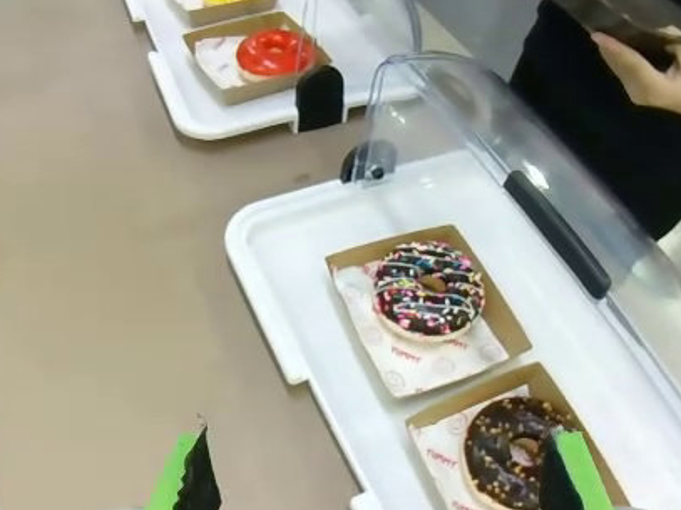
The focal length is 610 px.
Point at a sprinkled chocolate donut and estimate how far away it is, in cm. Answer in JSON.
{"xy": [429, 286], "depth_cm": 50.2}
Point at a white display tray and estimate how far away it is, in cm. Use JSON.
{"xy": [281, 236], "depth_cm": 54.3}
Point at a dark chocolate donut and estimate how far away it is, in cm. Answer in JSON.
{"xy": [507, 432], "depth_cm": 43.5}
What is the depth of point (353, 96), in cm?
66.5
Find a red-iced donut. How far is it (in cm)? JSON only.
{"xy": [273, 52], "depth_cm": 67.4}
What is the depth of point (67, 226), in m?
0.54
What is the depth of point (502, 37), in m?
2.56
